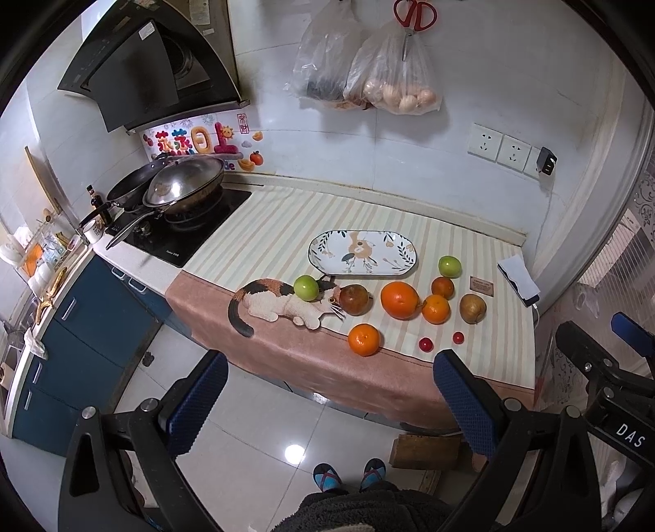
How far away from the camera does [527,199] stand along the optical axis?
21.79 inches

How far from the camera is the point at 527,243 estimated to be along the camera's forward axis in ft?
2.091

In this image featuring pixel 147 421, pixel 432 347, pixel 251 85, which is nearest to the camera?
pixel 147 421

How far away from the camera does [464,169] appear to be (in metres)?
0.592

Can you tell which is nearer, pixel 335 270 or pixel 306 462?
pixel 335 270

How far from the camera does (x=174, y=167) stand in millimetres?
660

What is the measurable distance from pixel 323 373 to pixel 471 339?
33.6 centimetres

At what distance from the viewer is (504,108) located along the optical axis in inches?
15.86

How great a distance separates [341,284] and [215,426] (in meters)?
1.059

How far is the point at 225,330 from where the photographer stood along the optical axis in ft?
1.791

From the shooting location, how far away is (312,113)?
2.087 ft

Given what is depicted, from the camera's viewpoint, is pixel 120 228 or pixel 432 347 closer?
pixel 432 347

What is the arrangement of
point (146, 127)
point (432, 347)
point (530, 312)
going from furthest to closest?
point (146, 127), point (530, 312), point (432, 347)

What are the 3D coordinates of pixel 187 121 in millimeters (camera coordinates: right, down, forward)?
(-597, -657, 776)

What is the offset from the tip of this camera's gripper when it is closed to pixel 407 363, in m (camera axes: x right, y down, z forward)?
(0.158, 0.138, 0.337)

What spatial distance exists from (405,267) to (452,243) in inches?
7.86

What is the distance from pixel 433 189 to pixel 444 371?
2.355 ft

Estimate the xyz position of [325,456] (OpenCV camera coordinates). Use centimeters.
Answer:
(-1.8, 82.8, 95.0)

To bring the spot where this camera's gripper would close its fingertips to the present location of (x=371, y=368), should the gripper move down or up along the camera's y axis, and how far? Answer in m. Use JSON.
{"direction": "down", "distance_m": 0.144}

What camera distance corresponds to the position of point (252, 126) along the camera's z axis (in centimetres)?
73.2

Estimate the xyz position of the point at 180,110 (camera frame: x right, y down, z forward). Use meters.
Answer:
(-0.543, -0.608, 0.641)

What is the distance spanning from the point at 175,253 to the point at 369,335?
0.644m

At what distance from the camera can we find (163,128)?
0.832 m

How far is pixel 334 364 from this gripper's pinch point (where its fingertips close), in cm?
37.1

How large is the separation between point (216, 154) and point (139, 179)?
44.3cm

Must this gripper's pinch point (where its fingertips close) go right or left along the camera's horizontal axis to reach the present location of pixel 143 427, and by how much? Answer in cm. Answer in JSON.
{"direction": "left", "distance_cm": 6.0}

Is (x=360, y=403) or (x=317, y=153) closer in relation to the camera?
(x=360, y=403)
